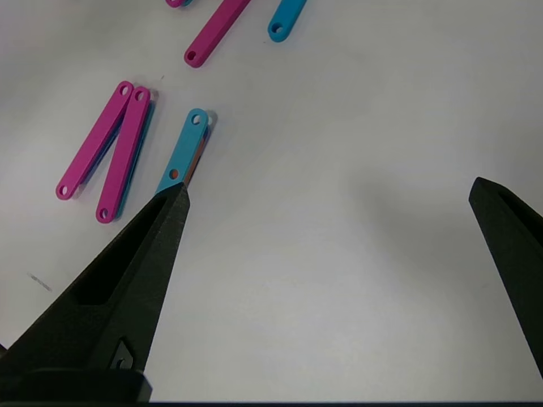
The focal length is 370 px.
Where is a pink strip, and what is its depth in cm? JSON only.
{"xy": [88, 154], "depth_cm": 34.6}
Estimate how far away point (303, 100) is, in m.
0.299
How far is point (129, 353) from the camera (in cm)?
8.2
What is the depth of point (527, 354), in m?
0.225
